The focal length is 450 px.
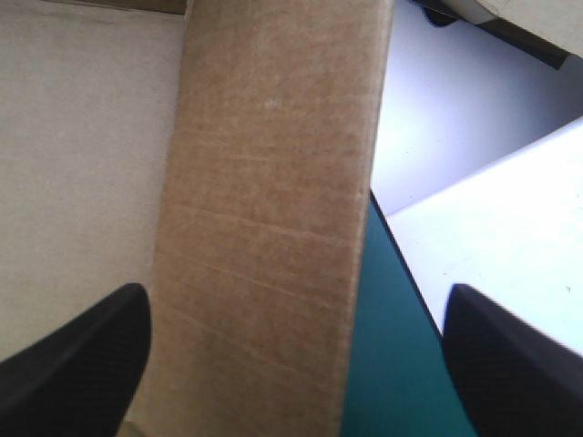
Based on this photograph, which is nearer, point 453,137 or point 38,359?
point 38,359

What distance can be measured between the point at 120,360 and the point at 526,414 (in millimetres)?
84

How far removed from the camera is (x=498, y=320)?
97 millimetres

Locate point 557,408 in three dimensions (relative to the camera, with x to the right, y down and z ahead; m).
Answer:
(0.043, 0.034, 0.074)

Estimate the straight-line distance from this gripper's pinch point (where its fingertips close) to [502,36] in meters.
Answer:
0.198

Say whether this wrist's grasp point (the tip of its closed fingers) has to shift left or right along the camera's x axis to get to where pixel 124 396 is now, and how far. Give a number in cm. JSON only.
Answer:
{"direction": "left", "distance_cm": 4.0}

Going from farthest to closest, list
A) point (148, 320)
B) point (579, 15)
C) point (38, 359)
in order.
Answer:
point (579, 15) → point (148, 320) → point (38, 359)

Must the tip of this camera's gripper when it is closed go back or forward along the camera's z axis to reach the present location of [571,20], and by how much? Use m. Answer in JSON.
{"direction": "forward", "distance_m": 0.107}

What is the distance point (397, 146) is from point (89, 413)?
7.38 inches

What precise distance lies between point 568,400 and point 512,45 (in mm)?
214

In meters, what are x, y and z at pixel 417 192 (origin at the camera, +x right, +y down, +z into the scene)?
(0.066, -0.002, 0.235)

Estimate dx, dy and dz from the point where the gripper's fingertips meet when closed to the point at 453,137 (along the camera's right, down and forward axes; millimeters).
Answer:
(84, -63, 114)

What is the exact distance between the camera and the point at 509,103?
238 mm

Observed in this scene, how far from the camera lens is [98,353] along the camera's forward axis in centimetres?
9.3

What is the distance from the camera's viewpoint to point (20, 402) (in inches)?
2.67

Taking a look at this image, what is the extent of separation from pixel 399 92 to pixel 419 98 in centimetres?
1.1

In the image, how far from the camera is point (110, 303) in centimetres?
10.4

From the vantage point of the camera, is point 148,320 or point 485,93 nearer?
point 148,320

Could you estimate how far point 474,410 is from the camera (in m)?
0.105

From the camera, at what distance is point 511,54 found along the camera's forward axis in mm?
238

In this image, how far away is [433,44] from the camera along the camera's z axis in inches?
9.31

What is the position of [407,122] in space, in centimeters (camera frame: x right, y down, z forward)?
(6.1, -3.9, 23.6)

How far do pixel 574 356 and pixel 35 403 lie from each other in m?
0.093

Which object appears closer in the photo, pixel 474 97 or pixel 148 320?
pixel 148 320

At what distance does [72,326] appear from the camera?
0.309ft

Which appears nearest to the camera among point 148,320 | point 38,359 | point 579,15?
point 38,359

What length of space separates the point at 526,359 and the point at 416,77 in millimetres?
179
